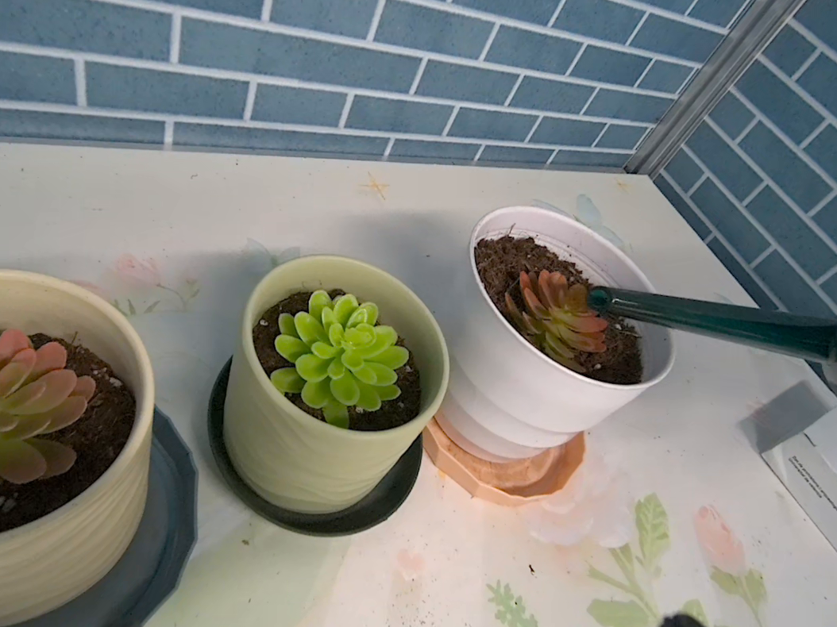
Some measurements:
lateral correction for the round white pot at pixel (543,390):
right
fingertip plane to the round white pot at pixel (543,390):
16 centimetres
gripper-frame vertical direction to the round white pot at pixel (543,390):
down
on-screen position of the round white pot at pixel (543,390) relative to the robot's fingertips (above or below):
above
